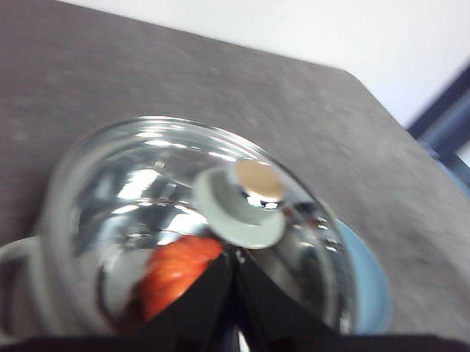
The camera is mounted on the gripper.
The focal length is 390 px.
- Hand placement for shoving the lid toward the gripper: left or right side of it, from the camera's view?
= left
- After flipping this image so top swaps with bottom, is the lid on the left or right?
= left
